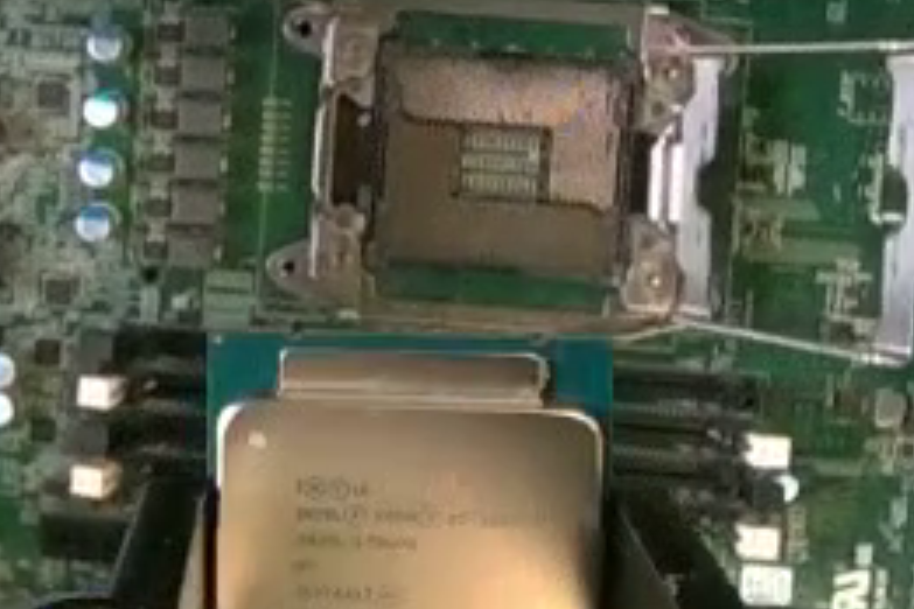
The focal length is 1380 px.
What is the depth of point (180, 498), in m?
0.140
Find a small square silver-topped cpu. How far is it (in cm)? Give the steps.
Location: (411, 502)
Endpoints: (219, 540), (597, 549)
Size in the image = √((597 - 219)² + (549 - 540)²) = 378 px
Actual size ≈ 3.8 cm
Distance = focal length × actual size / size in the image = 1380 × 3.8 / 378 = 13.9 cm
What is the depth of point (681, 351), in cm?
32.0
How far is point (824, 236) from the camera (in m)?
0.317
